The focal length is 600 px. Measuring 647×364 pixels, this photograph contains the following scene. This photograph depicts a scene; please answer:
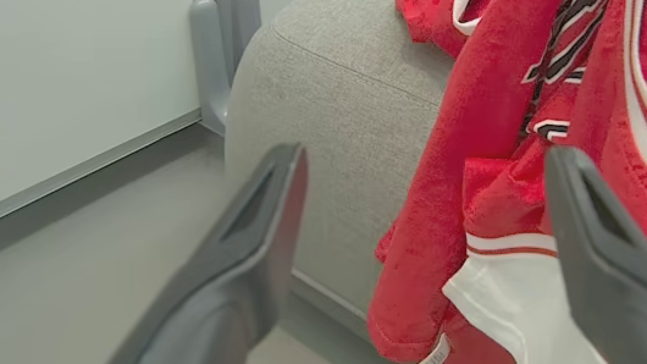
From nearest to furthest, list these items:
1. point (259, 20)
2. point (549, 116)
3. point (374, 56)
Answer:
1. point (549, 116)
2. point (374, 56)
3. point (259, 20)

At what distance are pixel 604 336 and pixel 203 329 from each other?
0.053 m

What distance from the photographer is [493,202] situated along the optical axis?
0.988 ft

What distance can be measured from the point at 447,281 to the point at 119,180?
60.3 cm

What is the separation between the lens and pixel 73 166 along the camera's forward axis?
0.743 metres

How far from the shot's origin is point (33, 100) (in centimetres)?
66.8

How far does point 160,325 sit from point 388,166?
1.208 ft

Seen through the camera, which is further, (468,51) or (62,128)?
(62,128)

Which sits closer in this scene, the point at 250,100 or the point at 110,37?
the point at 250,100

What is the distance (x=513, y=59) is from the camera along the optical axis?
0.266m

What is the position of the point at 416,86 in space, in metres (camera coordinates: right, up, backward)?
(0.070, 0.071, -0.430)

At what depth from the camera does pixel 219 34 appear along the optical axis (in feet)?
2.588

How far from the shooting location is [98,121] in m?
0.737

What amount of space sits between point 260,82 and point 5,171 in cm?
34.4

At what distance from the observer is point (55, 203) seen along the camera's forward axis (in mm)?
807

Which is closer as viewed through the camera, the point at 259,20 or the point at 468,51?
the point at 468,51

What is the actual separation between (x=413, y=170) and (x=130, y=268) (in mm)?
427

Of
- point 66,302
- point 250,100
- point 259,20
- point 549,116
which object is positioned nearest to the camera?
point 549,116

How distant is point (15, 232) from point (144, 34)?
0.284 meters

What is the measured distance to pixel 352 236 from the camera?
488mm

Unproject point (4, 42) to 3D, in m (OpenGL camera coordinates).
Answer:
(-0.312, 0.139, -0.614)

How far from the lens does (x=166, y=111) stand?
807mm

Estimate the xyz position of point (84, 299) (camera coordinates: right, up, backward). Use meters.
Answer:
(-0.254, -0.126, -0.690)
